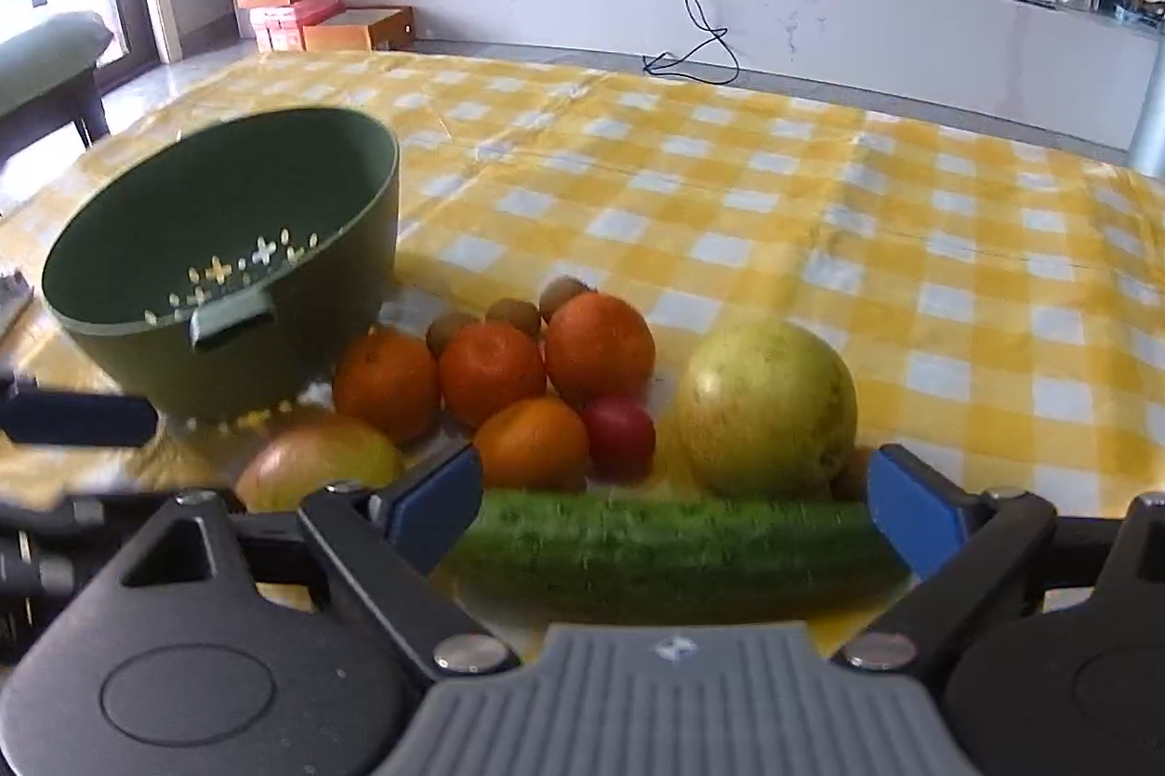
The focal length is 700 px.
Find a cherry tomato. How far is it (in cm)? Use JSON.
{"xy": [619, 438], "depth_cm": 25.6}
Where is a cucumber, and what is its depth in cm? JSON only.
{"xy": [680, 554], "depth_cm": 20.0}
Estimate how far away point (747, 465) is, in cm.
22.4
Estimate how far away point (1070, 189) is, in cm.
45.6
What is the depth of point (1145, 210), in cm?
44.2
